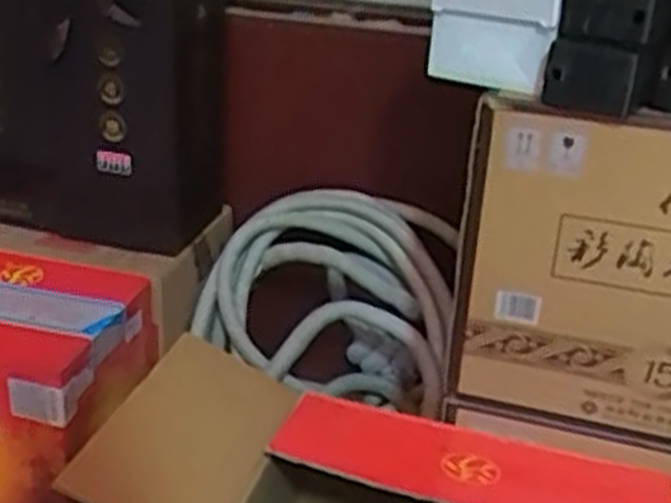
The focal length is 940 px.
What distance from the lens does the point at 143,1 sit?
111.9 cm

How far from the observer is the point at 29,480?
1.068 metres

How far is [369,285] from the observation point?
4.110 feet

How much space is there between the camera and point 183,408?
923 millimetres

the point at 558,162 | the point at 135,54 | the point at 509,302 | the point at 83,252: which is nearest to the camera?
the point at 558,162

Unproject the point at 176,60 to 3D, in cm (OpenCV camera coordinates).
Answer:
(-19.4, -23.3, 113.3)

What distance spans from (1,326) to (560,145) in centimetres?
65.3

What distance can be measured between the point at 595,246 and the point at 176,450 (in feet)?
1.379

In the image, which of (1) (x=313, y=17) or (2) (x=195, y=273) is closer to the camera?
(1) (x=313, y=17)

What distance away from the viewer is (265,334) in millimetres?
1300

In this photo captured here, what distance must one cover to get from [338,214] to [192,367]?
0.414m

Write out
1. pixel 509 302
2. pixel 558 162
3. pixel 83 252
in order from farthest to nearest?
pixel 83 252
pixel 509 302
pixel 558 162

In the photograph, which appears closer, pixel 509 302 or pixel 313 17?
pixel 509 302

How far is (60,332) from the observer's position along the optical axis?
1.060m

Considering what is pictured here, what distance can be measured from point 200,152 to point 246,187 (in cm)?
15.6

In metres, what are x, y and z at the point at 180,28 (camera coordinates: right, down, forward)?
(-0.187, -0.268, 1.119)

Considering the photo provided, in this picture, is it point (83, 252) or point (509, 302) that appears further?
point (83, 252)

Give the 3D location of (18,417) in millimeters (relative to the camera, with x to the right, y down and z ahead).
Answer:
(-353, 185, 1040)

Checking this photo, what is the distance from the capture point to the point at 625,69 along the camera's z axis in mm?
705

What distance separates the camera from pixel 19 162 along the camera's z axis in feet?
4.020

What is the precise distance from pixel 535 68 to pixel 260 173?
22.81 inches

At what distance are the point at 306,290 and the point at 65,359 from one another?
1.249 ft

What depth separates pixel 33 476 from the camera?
3.496 ft
